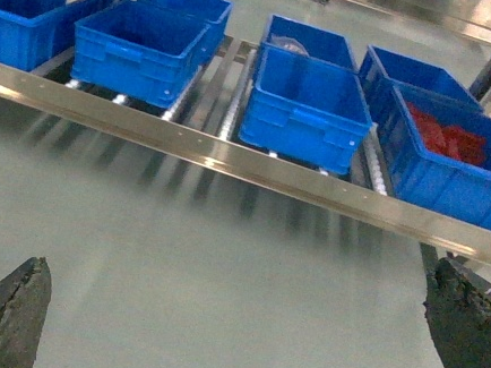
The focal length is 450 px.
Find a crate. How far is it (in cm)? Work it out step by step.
Pixel: (306, 113)
Endpoints: (252, 91), (368, 130)
Span in the image = sqrt((368 - 252)**2 + (130 - 91)**2) = 122 px
Real span ~ 31.8 cm
Depth = focal length * real span / span in the image = 450 * 31.8 / 122 = 117.3 cm
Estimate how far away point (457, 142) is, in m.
1.443
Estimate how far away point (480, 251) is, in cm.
121.4
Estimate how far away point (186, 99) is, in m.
1.498
